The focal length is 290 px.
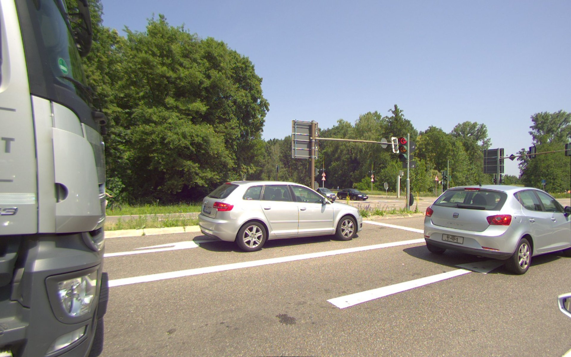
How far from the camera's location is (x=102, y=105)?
61.5 ft

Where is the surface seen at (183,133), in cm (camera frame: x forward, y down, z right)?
(2010, -310, -717)

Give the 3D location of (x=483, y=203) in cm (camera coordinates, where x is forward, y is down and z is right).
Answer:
(505, 38, 338)

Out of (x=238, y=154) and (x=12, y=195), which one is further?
(x=238, y=154)

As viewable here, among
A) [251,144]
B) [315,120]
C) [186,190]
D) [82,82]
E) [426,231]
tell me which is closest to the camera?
[82,82]

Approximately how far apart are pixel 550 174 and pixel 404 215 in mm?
92010

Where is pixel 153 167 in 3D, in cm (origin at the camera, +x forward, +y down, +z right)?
(2507, -104, -1145)

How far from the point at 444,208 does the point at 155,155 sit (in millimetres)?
19362

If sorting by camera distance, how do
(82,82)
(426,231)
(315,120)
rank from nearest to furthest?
(82,82) < (426,231) < (315,120)

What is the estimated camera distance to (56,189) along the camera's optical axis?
158 centimetres

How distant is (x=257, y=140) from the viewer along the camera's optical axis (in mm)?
38247

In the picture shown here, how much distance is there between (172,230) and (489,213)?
7015mm

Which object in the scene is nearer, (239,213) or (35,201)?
(35,201)

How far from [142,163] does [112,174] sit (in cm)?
288

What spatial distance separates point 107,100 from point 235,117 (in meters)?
10.8

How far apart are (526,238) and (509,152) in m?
39.7

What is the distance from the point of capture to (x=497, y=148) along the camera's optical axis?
3804 centimetres

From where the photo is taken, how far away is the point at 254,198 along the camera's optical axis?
614 cm

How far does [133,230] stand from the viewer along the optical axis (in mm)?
7314

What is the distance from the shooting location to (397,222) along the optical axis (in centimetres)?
1020

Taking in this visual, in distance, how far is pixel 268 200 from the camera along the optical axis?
626 cm

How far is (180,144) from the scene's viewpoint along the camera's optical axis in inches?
869

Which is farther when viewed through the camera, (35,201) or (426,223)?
(426,223)
